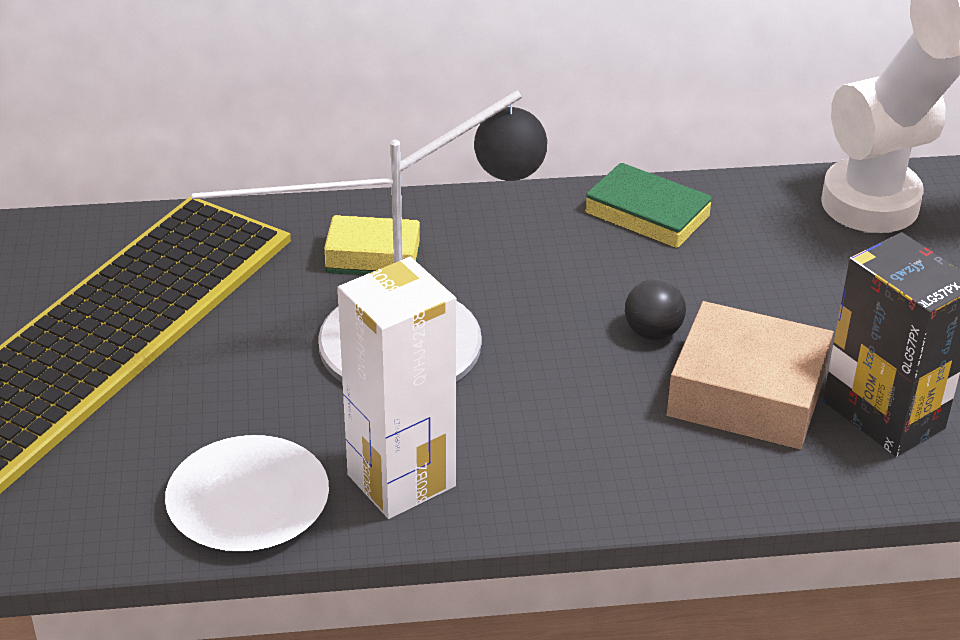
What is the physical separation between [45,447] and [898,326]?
75.5 centimetres

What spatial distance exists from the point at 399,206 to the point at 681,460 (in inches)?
13.42

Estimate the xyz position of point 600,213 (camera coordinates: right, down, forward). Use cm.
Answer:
(12.8, -11.3, 177.3)

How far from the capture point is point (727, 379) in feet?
4.926

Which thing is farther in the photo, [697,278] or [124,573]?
[697,278]

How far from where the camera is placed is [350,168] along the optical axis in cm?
200.3

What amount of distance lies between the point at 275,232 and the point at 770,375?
0.540 m

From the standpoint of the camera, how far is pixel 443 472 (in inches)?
56.83

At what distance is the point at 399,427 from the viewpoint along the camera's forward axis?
1.375 metres

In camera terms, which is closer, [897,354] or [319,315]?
[897,354]

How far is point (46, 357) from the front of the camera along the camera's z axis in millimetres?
1568

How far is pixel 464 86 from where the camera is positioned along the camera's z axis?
6.394 feet

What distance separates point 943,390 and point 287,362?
0.606 m

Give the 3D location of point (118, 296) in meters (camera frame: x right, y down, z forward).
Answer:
(-0.356, -0.023, 1.642)

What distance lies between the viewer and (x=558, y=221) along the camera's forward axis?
1775mm

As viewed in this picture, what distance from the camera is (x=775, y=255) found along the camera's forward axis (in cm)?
173.2
